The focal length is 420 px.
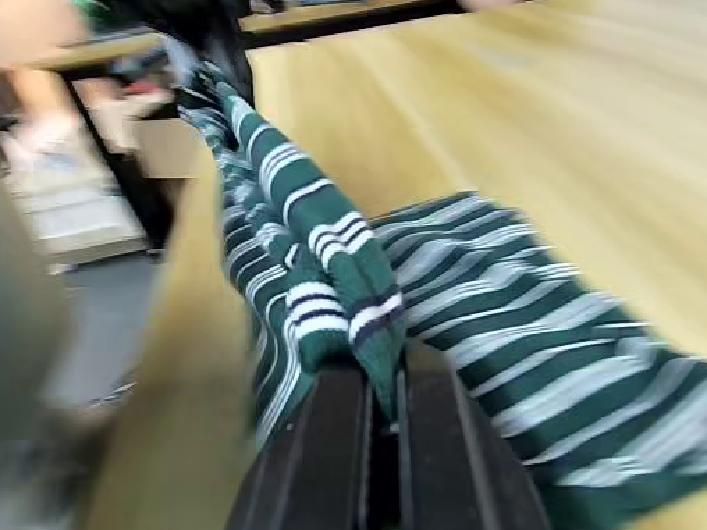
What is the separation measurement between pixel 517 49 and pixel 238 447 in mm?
618

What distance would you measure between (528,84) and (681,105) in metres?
0.160

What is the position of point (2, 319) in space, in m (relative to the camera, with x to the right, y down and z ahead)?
(-0.123, 0.020, 0.158)

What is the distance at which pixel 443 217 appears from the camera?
0.276 metres

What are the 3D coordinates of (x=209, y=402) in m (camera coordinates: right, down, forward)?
(-0.072, 0.069, 0.213)

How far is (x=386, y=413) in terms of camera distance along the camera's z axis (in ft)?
0.226

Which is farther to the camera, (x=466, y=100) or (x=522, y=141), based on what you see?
(x=466, y=100)

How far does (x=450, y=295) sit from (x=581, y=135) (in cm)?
25.0

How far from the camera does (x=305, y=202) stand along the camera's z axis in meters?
0.111

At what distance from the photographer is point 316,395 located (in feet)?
0.219

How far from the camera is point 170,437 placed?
20.2 cm

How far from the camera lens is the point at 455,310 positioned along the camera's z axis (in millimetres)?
194

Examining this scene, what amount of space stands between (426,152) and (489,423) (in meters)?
0.362

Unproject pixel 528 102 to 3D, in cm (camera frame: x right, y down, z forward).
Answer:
(18.1, -16.7, 44.4)

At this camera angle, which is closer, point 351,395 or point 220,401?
point 351,395

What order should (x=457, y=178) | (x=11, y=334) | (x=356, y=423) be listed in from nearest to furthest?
(x=356, y=423)
(x=11, y=334)
(x=457, y=178)

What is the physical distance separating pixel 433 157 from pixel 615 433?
0.970ft

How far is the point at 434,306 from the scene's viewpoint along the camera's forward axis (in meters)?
0.199

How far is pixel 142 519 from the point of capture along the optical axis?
0.172 metres

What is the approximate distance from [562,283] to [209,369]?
0.189 metres

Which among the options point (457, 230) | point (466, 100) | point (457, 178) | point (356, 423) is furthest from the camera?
point (466, 100)

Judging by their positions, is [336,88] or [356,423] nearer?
[356,423]

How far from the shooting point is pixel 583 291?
193mm
